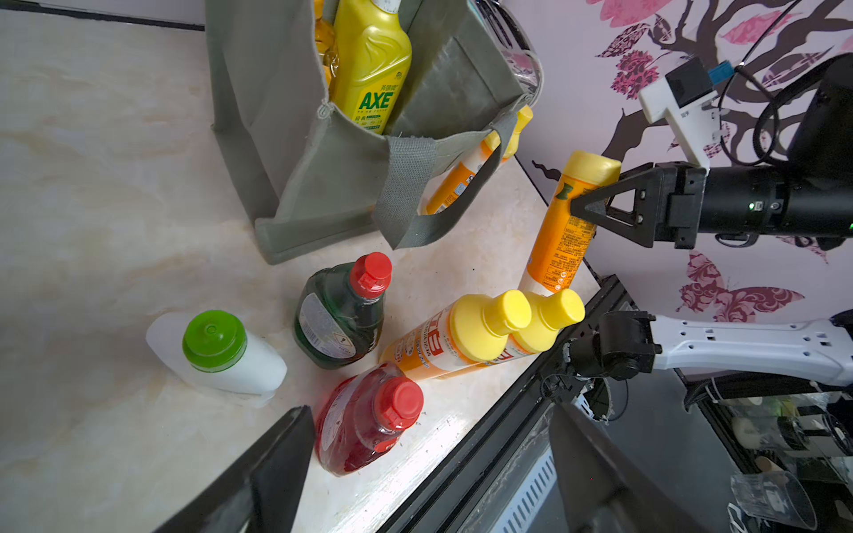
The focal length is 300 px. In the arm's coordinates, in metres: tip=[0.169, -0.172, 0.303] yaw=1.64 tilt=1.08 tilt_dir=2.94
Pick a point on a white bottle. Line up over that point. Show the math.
White bottle: pixel (223, 359)
Where the gripper would land: (306, 443)
Offset right in the image ≈ -0.075 m
Offset up in the image ≈ 0.033 m
Image right, in the arm's axes = (cos(yaw), sin(yaw)) = (cos(1.64), sin(1.64)) = (-0.069, 0.998)
Image up, in the arm's axes = (-sin(yaw), cos(yaw)) = (-0.998, -0.069)
Move = offset right × image right + offset up × image up = -0.075 × (-0.069, 0.998) + 0.033 × (-0.998, -0.069) = (-0.028, -0.077) m
Target = tip + move = (0.169, -0.172) + (-0.028, -0.077) = (0.141, -0.249) m
Distance to move = √((-0.028)² + (-0.077)²) = 0.082 m
Lined up before the move (within 0.02 m)? 0.082 ≥ 0.02, so no
